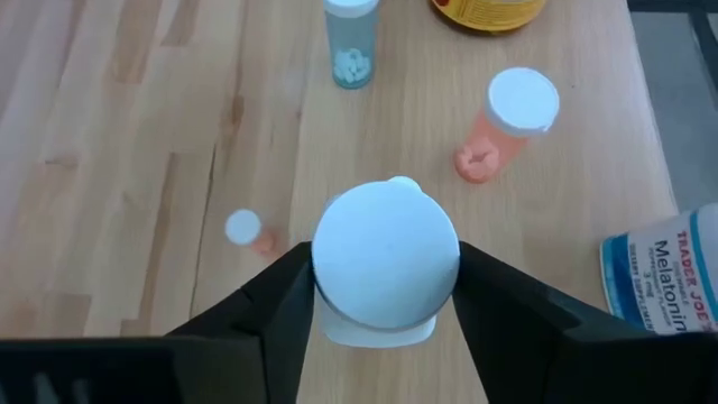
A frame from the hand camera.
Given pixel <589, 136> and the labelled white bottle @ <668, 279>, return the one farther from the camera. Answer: pixel <589, 136>
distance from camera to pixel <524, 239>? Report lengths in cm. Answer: 18.3 cm
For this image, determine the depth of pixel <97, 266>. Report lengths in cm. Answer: 32.5 cm
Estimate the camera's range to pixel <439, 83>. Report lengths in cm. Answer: 21.2 cm
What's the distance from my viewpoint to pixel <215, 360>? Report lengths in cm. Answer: 4.5 cm
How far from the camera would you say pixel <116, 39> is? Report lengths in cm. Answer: 40.3 cm
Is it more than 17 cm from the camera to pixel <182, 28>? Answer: yes
